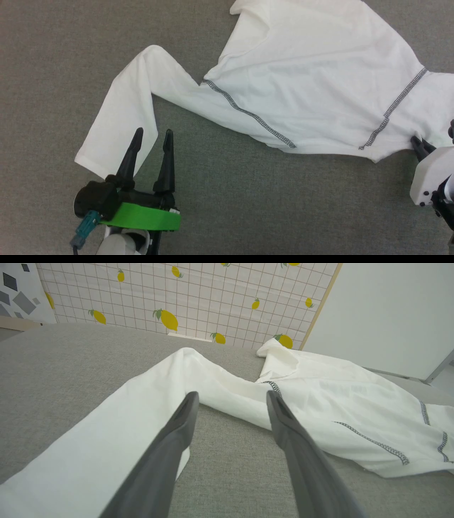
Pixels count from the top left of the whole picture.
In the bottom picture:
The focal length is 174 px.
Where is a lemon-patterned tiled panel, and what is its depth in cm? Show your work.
Location: (198, 295)
Opposite edges: (54, 305), (319, 305)
Size in pixels = 319 - 54 = 265 px
Actual size: about 124.7 cm
Depth = focal length * actual size / size in pixels = 174 * 124.7 / 265 = 81.9 cm
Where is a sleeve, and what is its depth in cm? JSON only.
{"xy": [107, 440], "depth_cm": 15.7}
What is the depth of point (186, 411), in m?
0.089
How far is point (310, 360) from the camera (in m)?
0.377
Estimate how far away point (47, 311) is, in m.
0.805
